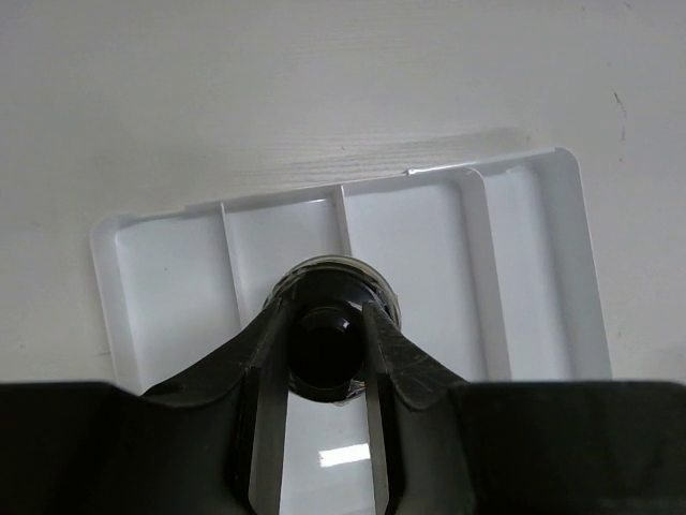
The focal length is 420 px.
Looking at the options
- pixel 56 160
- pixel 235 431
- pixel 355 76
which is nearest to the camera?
pixel 235 431

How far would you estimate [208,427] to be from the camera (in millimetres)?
54

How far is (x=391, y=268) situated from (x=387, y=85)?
142 millimetres

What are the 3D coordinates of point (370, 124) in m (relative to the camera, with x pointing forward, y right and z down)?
(0.322, 0.019, -0.106)

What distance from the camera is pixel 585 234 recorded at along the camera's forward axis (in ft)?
1.06

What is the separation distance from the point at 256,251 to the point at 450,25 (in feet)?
0.78

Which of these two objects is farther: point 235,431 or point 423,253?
point 423,253

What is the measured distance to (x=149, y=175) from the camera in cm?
29.1

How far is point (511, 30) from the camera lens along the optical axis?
0.34 m

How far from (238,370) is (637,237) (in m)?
0.40

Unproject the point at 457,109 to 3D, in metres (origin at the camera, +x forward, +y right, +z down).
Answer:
(0.335, 0.089, -0.123)

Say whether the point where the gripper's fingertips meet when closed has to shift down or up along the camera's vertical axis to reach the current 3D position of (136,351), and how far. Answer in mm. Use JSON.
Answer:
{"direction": "down", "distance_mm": 45}

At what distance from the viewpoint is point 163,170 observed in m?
0.29

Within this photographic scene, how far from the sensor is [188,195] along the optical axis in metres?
0.30

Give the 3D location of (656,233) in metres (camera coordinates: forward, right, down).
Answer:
(0.374, 0.280, -0.027)

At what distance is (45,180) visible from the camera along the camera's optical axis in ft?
0.92

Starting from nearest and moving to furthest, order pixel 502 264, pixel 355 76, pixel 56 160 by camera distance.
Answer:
pixel 56 160, pixel 355 76, pixel 502 264

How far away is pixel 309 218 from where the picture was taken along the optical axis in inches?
12.18

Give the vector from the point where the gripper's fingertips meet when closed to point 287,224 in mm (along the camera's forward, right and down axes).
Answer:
(157, -37, -45)

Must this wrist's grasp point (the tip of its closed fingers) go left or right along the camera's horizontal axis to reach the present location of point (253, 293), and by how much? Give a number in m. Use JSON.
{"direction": "left", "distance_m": 0.061}

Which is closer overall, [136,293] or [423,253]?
[136,293]

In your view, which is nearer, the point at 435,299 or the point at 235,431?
the point at 235,431

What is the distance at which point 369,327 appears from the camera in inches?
4.54

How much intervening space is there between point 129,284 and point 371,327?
9.21 inches

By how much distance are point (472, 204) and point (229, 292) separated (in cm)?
19.9

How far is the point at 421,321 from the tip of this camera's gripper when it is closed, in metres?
0.19

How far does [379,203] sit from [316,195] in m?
0.05
